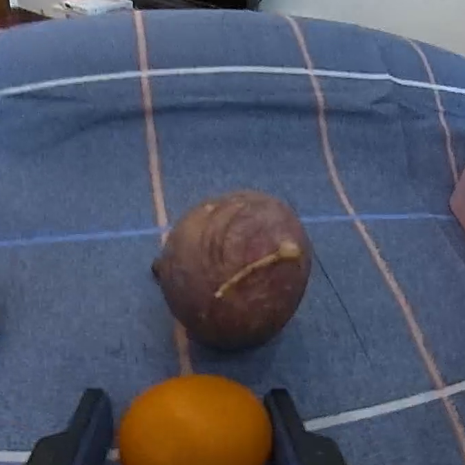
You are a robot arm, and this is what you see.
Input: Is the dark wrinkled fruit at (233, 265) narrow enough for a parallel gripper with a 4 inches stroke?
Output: yes
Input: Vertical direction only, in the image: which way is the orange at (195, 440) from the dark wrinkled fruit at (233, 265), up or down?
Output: down
